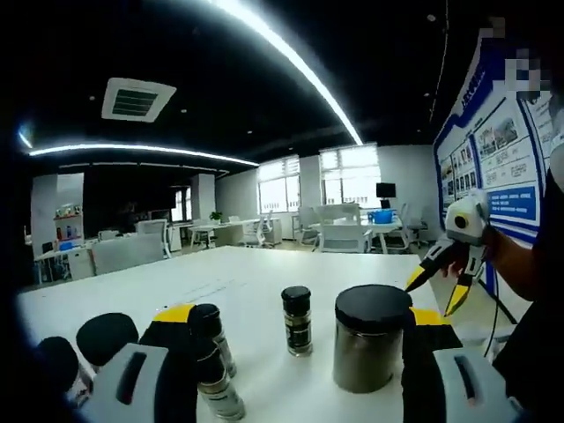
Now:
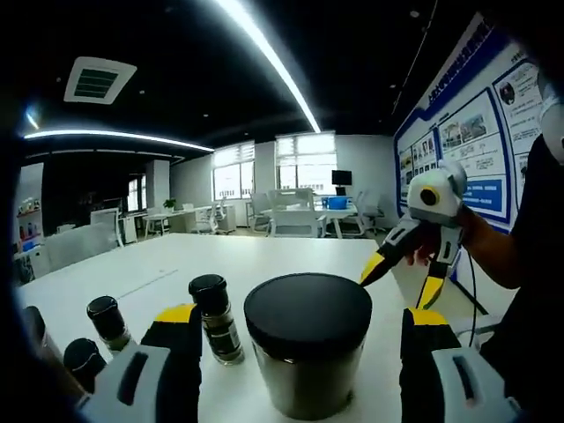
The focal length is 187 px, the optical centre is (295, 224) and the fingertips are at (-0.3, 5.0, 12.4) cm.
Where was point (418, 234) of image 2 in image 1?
[451, 252]
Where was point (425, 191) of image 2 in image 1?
[458, 217]
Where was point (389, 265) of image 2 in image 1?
[427, 276]
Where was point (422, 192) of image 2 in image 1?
[456, 218]
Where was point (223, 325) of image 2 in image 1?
[304, 324]
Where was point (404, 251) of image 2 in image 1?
[440, 265]
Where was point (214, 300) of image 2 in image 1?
[300, 305]
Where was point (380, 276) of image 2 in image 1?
[420, 284]
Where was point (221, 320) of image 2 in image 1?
[303, 320]
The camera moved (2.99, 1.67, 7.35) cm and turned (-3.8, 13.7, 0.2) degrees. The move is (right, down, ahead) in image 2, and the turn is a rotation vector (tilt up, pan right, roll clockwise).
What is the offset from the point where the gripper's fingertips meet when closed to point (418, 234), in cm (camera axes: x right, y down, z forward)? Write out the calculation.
Match in image 1: (451, 252)
Lens distortion: too large to triangulate
Depth by eye ≈ 21.3 cm
Right of the camera ≈ 16.6 cm
Down from the camera ≈ 1.3 cm
Offset = (right, down, depth) − fingertips = (16.6, 1.3, 21.3) − (-0.3, 5.0, 12.4) = (16.9, -3.7, 8.9) cm
Between the fingers? no
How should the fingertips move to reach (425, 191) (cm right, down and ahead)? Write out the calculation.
Match in image 1: (458, 217)
Lens distortion: too large to triangulate
Depth by eye ≈ 18.1 cm
Right of the camera ≈ 15.5 cm
Down from the camera ≈ -4.0 cm
Offset = (right, down, depth) − fingertips = (15.5, -4.0, 18.1) − (-0.3, 5.0, 12.4) = (15.8, -9.0, 5.7) cm
Between the fingers? no
